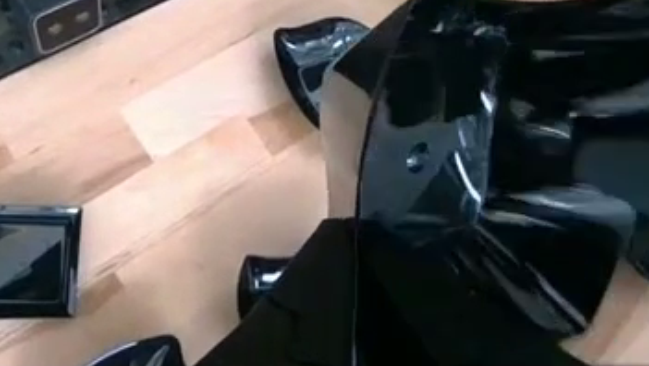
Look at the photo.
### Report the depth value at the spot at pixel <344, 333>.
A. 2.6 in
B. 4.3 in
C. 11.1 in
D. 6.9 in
A

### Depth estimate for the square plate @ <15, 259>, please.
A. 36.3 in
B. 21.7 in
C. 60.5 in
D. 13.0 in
D

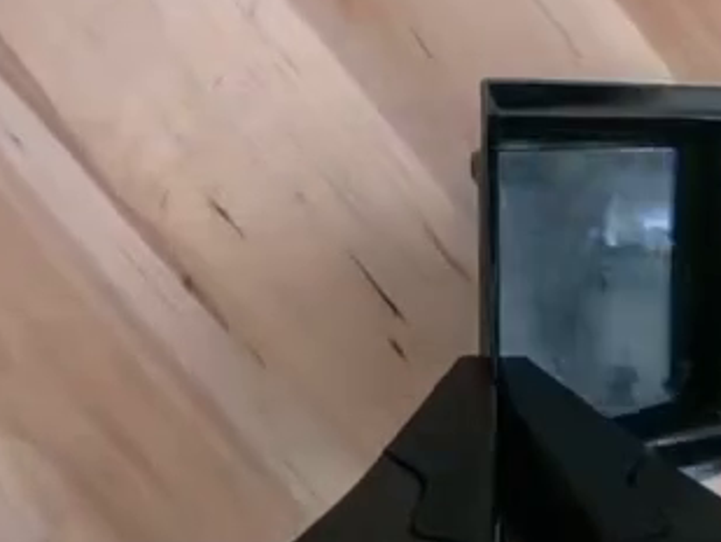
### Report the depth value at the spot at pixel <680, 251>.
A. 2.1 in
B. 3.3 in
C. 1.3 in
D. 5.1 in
D

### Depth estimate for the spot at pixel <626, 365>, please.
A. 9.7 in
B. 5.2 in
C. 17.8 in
B

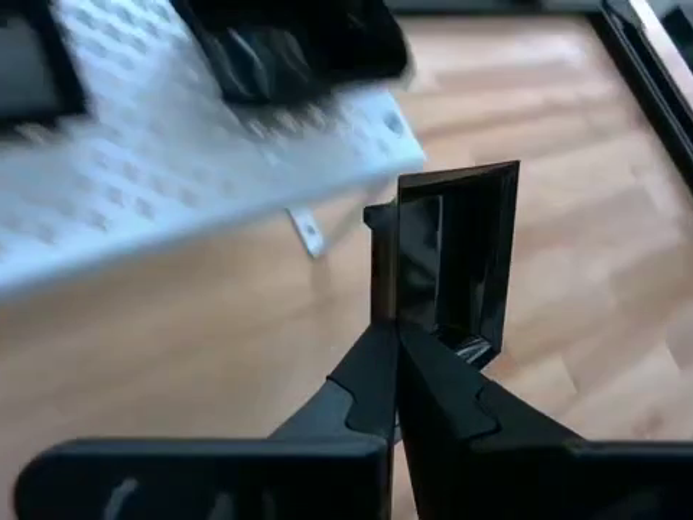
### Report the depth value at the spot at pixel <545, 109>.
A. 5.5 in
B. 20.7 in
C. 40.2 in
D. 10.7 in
B

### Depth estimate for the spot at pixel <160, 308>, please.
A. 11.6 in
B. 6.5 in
A

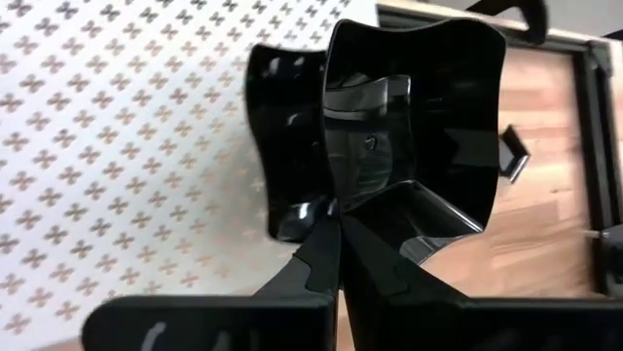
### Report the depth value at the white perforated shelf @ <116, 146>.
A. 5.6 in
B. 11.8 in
A

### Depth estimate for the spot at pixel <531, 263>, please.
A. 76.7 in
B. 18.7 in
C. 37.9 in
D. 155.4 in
B

